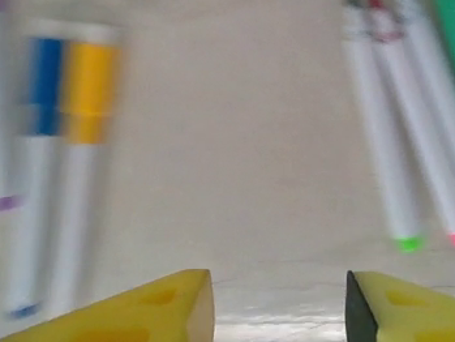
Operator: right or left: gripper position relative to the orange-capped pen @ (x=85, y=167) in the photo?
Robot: right
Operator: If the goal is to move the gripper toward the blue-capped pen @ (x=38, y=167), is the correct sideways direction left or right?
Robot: left
